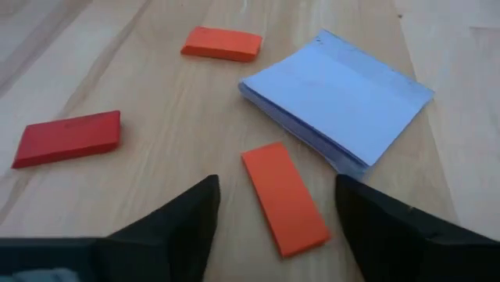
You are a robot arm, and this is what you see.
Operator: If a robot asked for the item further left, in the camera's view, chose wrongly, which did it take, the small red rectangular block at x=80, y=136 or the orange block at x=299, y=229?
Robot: the orange block
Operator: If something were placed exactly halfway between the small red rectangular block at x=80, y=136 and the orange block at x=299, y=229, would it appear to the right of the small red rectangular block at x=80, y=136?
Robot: yes
